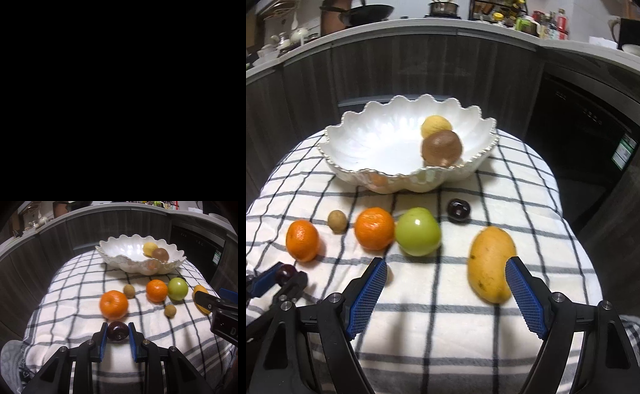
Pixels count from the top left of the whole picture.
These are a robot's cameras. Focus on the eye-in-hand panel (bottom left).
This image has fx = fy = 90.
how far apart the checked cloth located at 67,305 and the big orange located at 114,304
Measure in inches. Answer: 4.6 inches
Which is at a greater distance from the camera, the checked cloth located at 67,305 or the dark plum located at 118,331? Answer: The checked cloth
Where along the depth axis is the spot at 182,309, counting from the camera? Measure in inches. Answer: 6.2 inches
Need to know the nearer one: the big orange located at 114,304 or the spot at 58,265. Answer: The big orange located at 114,304
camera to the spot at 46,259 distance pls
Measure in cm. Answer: 73.6 centimeters
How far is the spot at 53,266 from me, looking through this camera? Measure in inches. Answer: 32.8 inches
